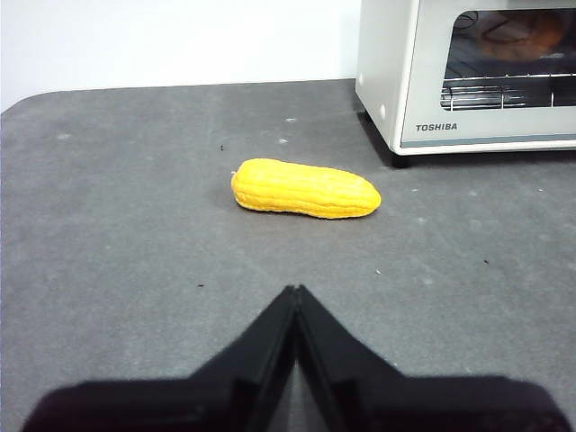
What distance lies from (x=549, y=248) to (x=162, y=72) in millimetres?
637

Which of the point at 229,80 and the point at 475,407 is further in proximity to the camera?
the point at 229,80

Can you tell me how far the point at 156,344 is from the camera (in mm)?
257

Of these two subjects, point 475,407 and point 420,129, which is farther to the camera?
point 420,129

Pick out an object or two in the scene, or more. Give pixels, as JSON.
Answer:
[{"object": "potato", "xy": [517, 34]}]

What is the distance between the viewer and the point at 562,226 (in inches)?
13.77

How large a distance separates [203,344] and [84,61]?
62.0cm

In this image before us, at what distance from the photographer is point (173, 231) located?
35.7 cm

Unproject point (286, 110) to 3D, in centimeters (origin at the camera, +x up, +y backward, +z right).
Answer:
(15.8, -60.8, -1.2)

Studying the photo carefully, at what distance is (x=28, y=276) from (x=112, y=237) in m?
0.07

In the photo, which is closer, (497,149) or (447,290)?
(447,290)

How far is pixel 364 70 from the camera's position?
522mm

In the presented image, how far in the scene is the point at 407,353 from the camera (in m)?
0.25

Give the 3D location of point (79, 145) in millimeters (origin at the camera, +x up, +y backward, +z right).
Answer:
(89, -515, -270)

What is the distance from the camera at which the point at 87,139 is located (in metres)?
0.53

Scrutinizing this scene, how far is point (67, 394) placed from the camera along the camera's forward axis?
0.182 ft

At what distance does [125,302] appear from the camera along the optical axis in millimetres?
287

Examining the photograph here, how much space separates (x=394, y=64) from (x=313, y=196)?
0.16 m
